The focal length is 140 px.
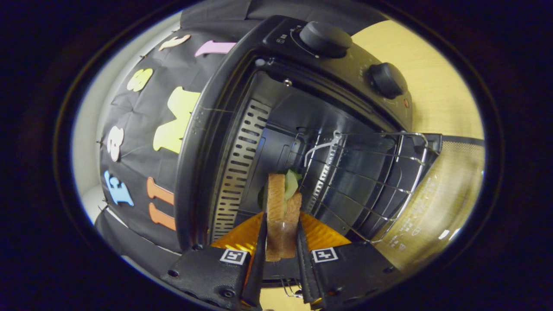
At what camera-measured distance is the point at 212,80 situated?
0.204ft

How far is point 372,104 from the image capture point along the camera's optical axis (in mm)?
80

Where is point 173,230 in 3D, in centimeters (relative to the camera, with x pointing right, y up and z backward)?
(-57.8, -43.3, -51.1)

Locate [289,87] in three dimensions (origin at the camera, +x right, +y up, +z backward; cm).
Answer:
(0.7, 5.8, -8.4)

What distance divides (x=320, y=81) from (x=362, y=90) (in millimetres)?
30

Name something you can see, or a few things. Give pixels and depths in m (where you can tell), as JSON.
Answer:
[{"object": "sandwich", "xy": [281, 211], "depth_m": 0.113}, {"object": "wire rack", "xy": [367, 181]}, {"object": "light wooden tabletop", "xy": [427, 82]}, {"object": "black toaster oven", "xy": [242, 108]}, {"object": "glass door", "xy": [436, 203]}, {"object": "perforated metal wall", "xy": [242, 164]}]

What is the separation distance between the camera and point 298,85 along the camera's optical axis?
0.078 meters

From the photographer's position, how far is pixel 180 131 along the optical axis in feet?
1.616

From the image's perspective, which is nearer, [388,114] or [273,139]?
[388,114]

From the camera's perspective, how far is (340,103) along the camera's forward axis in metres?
0.086

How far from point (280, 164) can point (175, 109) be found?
22.94 inches

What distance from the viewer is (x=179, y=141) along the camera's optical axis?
1.629 ft

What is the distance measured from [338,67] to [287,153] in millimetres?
276

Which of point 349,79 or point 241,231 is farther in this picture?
point 241,231

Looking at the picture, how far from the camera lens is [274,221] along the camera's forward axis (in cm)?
10.9

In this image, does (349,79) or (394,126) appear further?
(394,126)

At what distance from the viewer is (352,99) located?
79 mm

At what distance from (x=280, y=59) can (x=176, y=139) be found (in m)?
0.629
